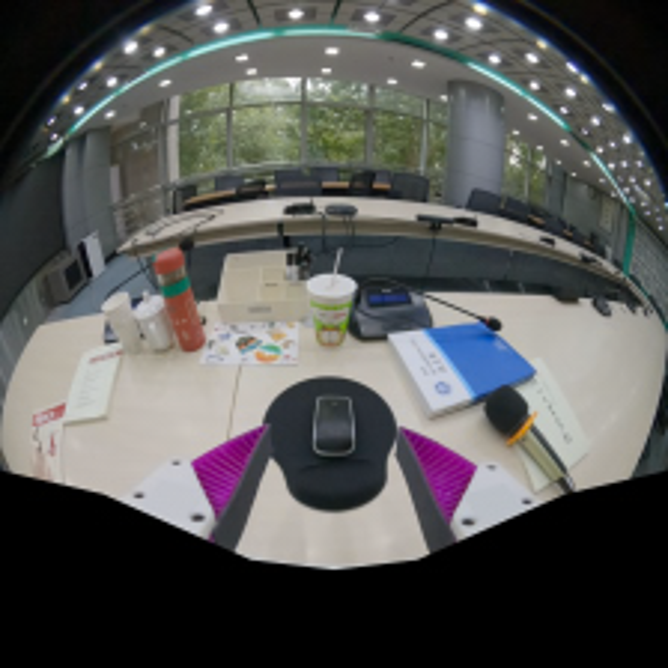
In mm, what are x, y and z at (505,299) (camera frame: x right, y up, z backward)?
(592, 116, -757)

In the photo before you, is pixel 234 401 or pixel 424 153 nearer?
pixel 234 401

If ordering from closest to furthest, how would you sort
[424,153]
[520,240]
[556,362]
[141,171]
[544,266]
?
[556,362] → [520,240] → [544,266] → [141,171] → [424,153]

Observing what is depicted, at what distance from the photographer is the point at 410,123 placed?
373.5 cm

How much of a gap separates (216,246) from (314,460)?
172.3 cm

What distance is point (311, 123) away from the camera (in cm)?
361.7

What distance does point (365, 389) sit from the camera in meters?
0.451

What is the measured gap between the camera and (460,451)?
34.8 cm

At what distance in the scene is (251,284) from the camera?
2.010 feet

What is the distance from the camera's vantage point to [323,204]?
75.19 inches

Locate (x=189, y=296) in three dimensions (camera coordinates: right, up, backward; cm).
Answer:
(-29.2, 7.3, -46.5)

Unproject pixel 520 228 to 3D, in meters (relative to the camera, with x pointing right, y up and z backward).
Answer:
(2.028, 1.146, -2.118)

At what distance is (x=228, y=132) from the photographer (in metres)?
3.389

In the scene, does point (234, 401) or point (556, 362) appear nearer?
point (234, 401)

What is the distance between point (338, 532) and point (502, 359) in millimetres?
460

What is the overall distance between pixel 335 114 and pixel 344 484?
535.0 centimetres

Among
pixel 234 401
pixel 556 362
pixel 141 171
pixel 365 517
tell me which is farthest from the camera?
pixel 141 171

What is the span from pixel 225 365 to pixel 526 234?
106.61 inches

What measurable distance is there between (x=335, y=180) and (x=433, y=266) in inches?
111.62

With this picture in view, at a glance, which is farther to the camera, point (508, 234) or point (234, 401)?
point (508, 234)

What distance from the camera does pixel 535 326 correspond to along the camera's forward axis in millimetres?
636

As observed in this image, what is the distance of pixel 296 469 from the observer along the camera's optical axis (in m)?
0.327

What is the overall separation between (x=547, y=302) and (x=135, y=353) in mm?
1389
